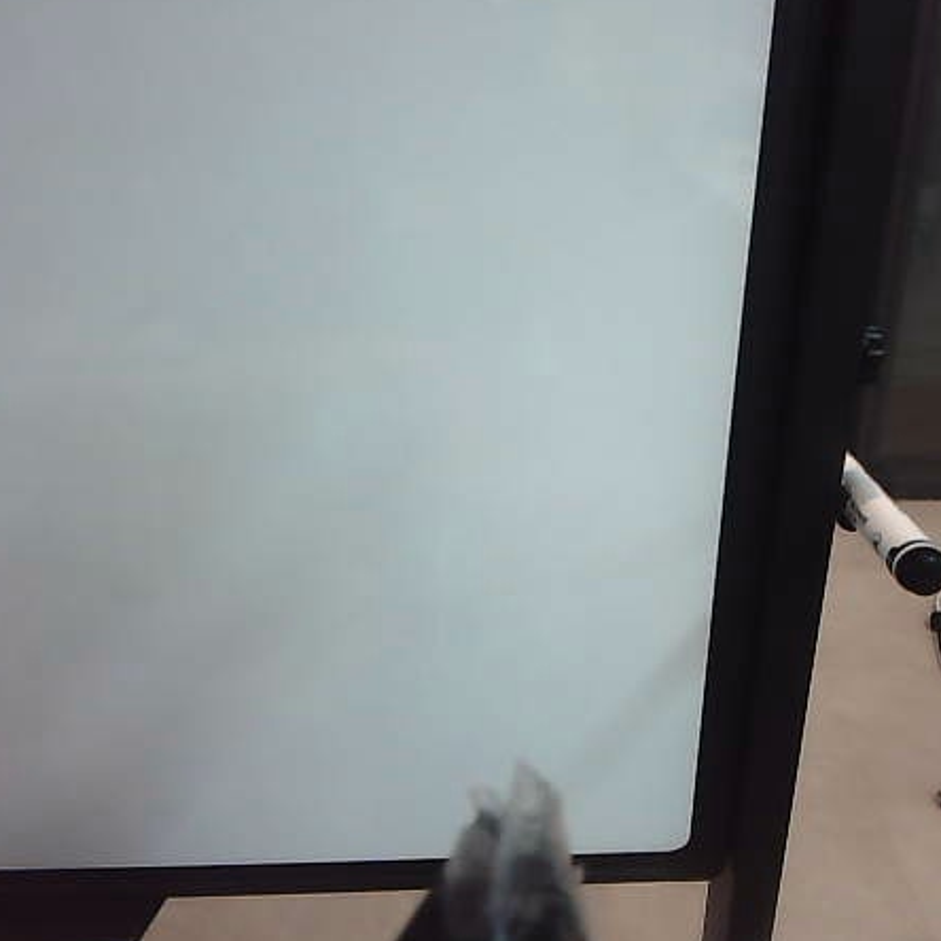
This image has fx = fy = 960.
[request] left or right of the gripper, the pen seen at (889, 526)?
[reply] Going by the photo, right.
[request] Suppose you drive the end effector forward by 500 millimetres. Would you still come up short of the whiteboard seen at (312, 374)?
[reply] No.
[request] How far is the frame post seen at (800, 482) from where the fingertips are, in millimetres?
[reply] About 234 millimetres straight-line.
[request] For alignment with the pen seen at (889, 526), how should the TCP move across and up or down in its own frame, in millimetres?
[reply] To center the pen seen at (889, 526) on the tool axis, the gripper moves 93 millimetres to the right and 89 millimetres down.
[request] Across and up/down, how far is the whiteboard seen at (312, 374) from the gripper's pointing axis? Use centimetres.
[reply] Go 8.5 centimetres to the left and 5.5 centimetres down.
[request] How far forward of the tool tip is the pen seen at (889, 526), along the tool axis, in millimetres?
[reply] Around 177 millimetres forward.
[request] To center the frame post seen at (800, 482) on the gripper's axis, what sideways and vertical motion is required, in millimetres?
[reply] The sideways and vertical offset from the gripper's axis to the frame post seen at (800, 482) is 71 millimetres to the right and 90 millimetres down.
